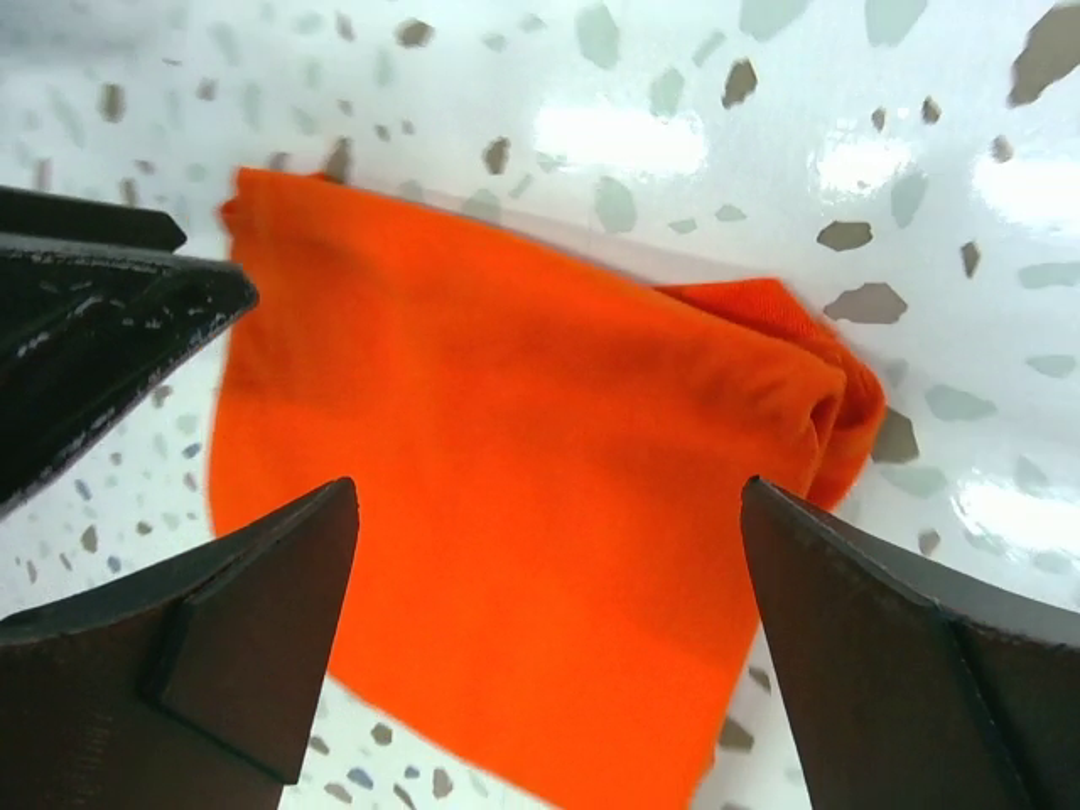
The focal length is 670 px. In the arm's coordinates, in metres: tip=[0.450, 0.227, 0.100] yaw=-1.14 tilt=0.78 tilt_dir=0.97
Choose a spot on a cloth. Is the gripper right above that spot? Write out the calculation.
Cloth: at (549, 426)
Going straight down, the gripper lands at: (644, 429)
Error right in the picture ≈ -0.034 m
Error up in the picture ≈ -0.003 m
Picture right, in the arm's axes = (cos(yaw), sin(yaw)) = (cos(-1.14), sin(-1.14)) = (0.418, -0.909)
Picture up, in the arm's axes = (-sin(yaw), cos(yaw)) = (0.909, 0.418)
Move = error right × picture right + error up × picture up = -0.034 × (0.418, -0.909) + (-0.003) × (0.909, 0.418) = (-0.017, 0.030) m
New position = tip + move = (0.450, 0.227) + (-0.017, 0.030) = (0.433, 0.257) m
Distance to move = √((-0.017)² + 0.030²) = 0.034 m
Lined up (within 0.02 m)? 0.034 ≥ 0.02, so no
